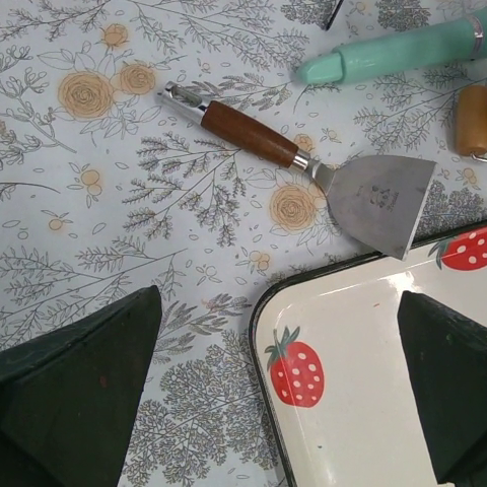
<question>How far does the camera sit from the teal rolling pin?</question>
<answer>39.1cm</answer>
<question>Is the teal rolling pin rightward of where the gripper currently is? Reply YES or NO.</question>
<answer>YES</answer>
